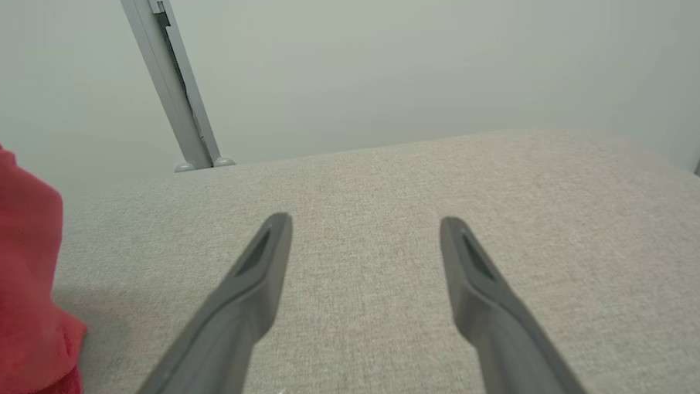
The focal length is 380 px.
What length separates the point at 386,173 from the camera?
0.350 meters

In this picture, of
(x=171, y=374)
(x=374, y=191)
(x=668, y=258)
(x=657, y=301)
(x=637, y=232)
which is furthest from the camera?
(x=374, y=191)

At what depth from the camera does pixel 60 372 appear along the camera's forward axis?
0.170 meters

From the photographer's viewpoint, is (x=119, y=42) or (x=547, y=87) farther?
(x=547, y=87)

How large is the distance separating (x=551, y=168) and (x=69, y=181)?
77.9cm

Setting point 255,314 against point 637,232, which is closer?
point 255,314

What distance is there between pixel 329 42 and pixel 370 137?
0.174m

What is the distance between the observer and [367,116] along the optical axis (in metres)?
0.664

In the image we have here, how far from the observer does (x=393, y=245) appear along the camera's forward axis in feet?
0.843

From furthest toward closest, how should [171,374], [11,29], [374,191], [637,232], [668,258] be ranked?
[11,29], [374,191], [637,232], [668,258], [171,374]

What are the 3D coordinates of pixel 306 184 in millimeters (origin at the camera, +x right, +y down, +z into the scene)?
(-39, -12, 345)

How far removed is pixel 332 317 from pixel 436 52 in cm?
52.0

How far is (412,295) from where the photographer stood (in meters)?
0.218

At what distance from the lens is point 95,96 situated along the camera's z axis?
622 mm

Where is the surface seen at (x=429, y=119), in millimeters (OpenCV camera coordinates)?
(142, -139, 671)

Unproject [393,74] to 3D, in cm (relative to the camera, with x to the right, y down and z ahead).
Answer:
(7.2, -20.2, 62.6)

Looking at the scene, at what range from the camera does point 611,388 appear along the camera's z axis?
0.159 meters

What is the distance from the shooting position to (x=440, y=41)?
1.965 feet

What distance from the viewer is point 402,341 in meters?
0.193

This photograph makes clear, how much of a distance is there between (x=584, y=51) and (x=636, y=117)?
18.7cm

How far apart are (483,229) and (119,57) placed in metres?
0.606

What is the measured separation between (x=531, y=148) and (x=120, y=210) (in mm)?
387

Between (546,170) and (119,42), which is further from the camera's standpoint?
(119,42)
